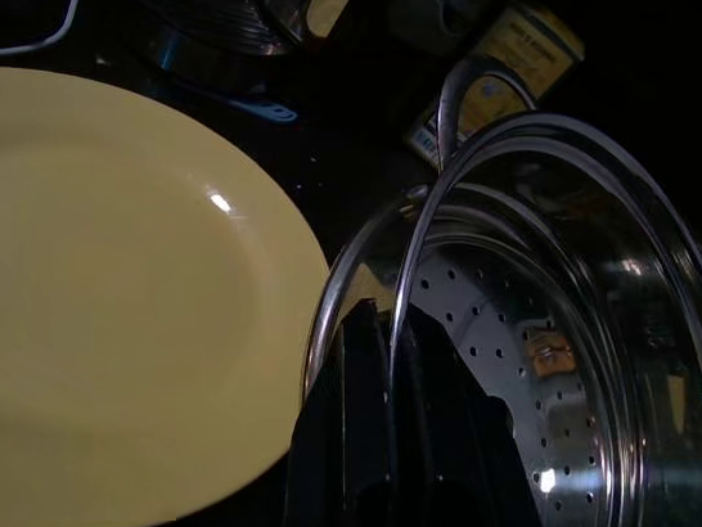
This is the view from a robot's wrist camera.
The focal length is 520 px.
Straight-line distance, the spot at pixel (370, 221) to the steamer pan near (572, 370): 4.7 inches.
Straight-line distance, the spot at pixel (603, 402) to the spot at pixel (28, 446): 7.7 inches.
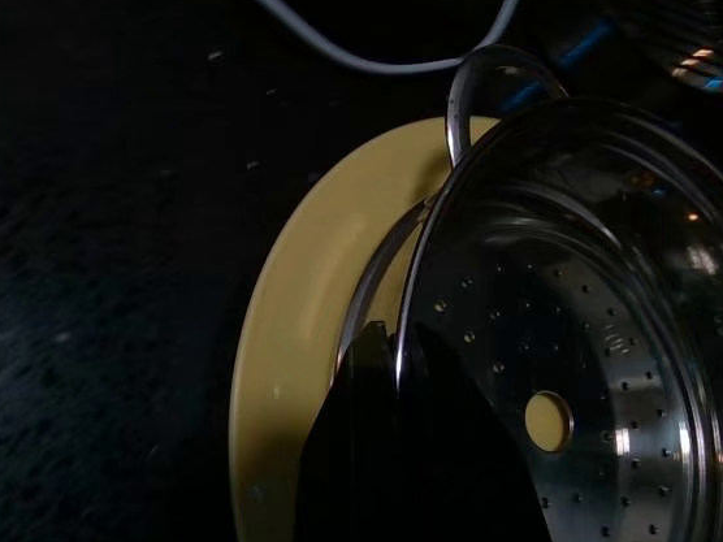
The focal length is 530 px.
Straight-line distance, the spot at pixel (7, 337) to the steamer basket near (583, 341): 7.1 inches.
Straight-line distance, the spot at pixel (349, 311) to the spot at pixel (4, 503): 3.6 inches.
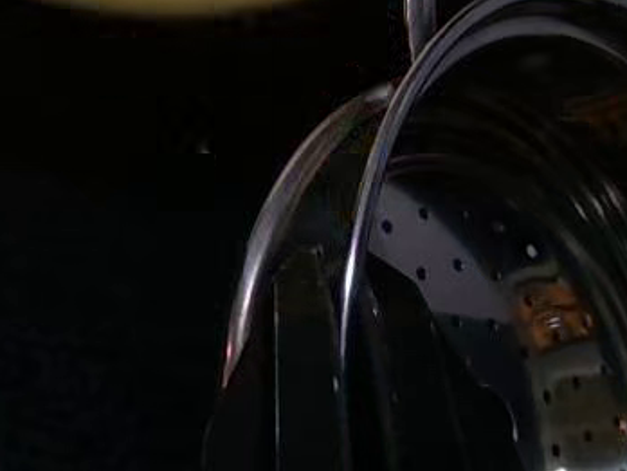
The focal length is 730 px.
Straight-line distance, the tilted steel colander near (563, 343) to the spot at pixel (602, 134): 2.2 inches.
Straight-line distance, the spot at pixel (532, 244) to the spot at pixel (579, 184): 0.8 inches.
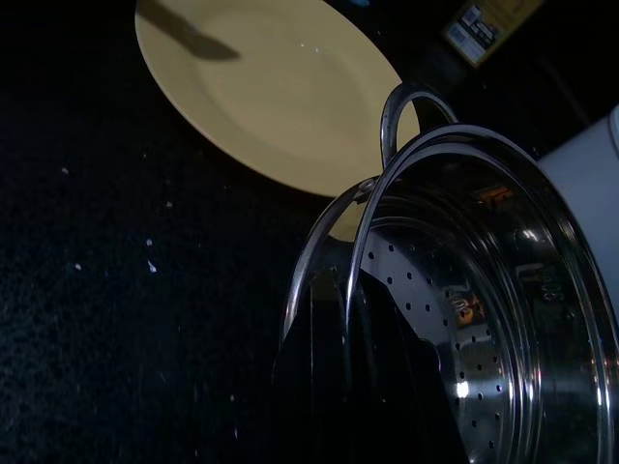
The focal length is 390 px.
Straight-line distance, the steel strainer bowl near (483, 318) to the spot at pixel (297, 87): 7.7 inches.
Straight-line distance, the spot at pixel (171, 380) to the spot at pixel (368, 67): 10.9 inches.
